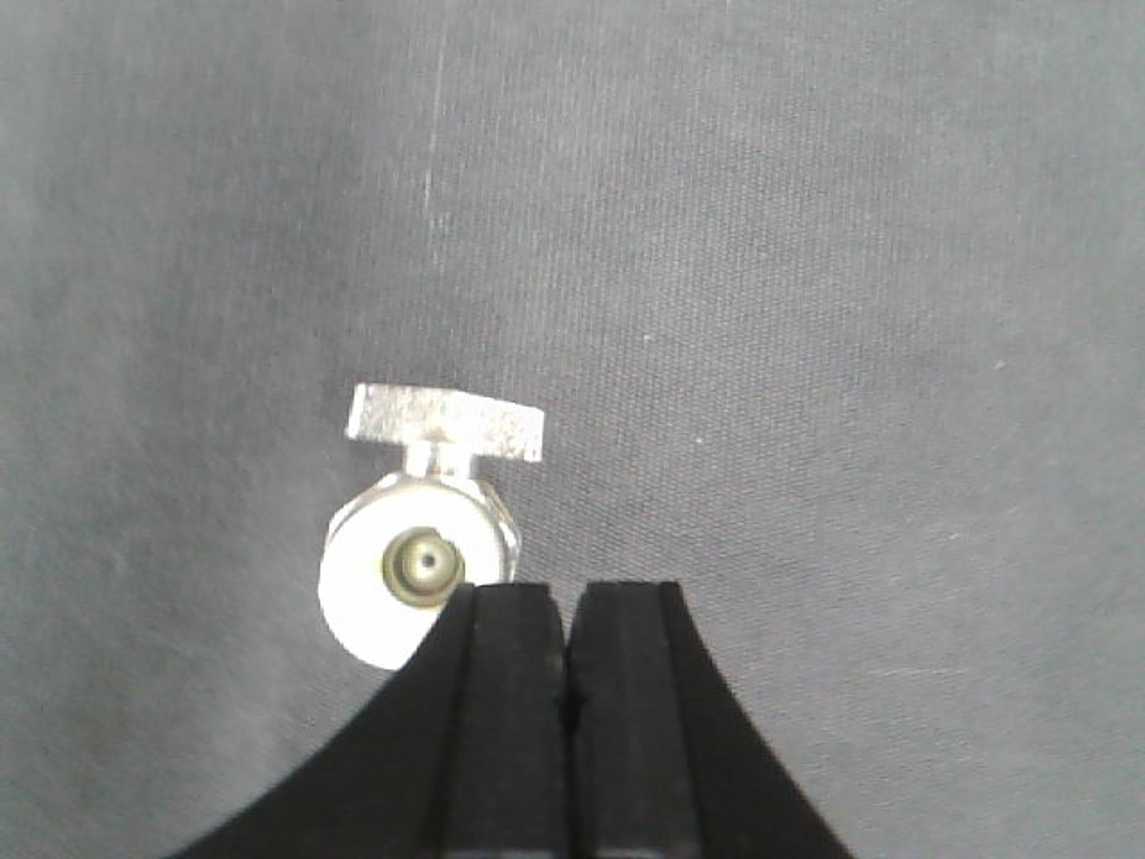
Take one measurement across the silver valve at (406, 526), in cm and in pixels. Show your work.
Physical size ≈ 4.1 cm
Edges: (338, 513), (519, 548)
Size in pixels = √((519 - 338)² + (548 - 513)²) = 184 px
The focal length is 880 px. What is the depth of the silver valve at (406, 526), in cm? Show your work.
Depth = focal length × physical size / size in pixels = 880 × 4.1 / 184 = 19.6 cm
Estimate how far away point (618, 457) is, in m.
0.272
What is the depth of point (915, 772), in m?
0.269
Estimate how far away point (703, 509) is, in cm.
27.2
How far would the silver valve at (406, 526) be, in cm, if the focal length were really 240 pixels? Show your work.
Depth = focal length × physical size / size in pixels = 240 × 4.1 / 184 = 5.3 cm
